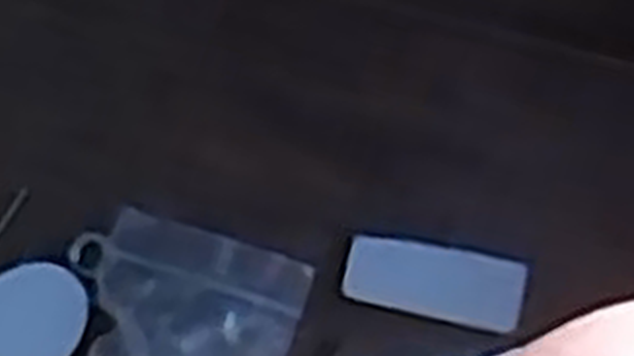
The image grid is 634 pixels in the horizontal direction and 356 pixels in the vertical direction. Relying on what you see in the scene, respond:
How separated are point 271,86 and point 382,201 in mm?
33

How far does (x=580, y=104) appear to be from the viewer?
309 mm

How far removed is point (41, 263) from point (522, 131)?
0.336 ft

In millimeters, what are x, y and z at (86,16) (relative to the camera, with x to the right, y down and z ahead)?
(-49, -34, 311)

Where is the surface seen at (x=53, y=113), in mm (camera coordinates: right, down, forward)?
(-56, -14, 309)

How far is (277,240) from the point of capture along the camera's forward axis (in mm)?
300

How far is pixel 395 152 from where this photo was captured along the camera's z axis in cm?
30.4

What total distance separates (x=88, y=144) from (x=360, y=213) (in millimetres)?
59

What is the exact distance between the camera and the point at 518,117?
1.010 feet

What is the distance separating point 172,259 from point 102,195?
21 mm

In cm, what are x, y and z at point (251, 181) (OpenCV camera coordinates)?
(-1.3, 0.1, 30.3)

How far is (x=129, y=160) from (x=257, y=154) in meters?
0.027

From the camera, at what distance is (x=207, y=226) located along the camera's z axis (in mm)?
301

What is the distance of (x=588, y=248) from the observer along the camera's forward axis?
0.989 feet

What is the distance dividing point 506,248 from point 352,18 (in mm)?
57

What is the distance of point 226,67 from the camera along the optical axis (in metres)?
0.307

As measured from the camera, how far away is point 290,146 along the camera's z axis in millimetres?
304

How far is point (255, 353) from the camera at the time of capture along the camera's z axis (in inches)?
11.46
